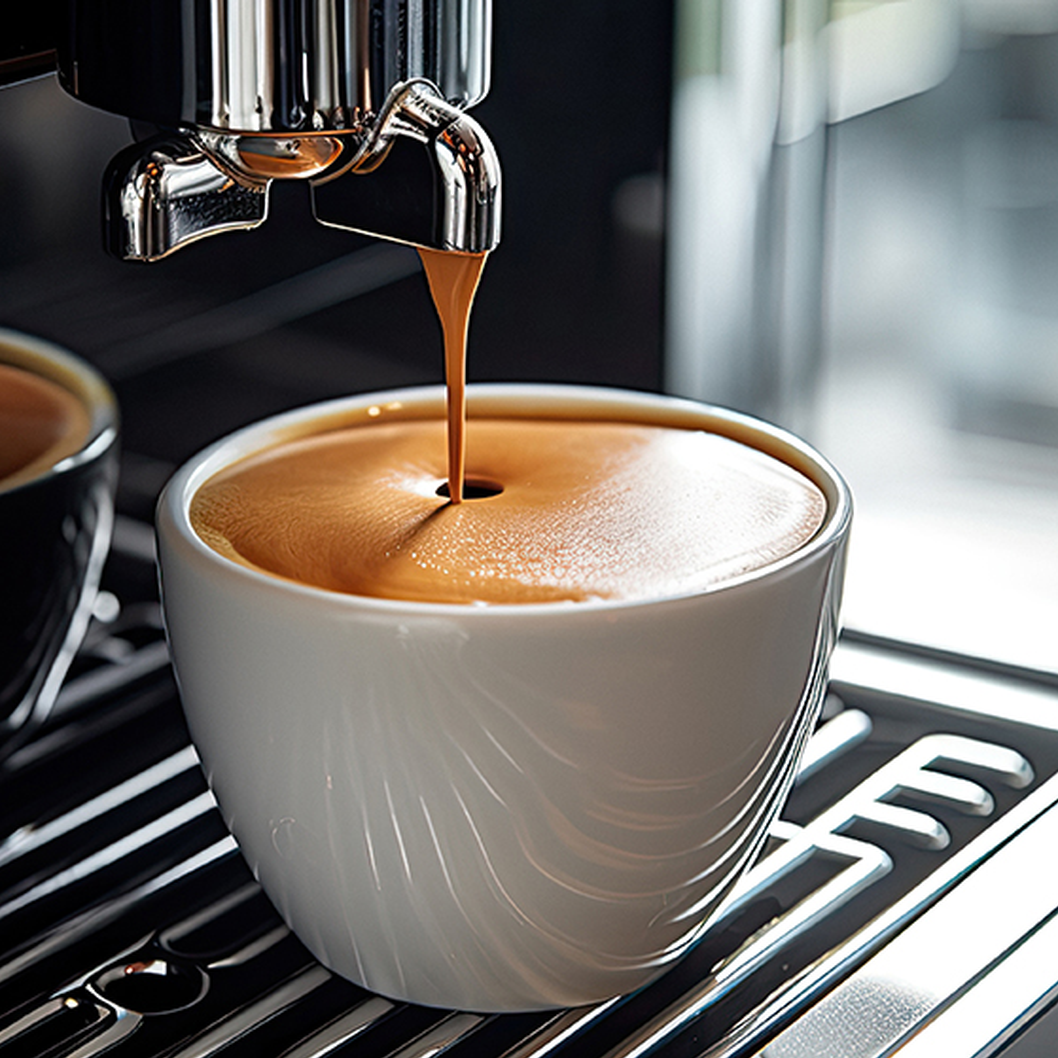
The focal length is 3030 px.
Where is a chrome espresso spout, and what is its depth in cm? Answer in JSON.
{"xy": [335, 173], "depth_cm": 34.8}
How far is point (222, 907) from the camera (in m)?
0.377
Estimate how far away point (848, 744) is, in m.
0.424
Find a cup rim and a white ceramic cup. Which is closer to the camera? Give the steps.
Cup rim: at (504, 405), depth ~ 39.6 cm
White ceramic cup: at (500, 740), depth ~ 33.4 cm
Compare the depths: 33.4 < 39.6
Closer to the camera: white ceramic cup
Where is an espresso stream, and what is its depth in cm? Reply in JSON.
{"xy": [455, 322], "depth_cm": 36.9}
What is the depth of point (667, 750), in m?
0.340
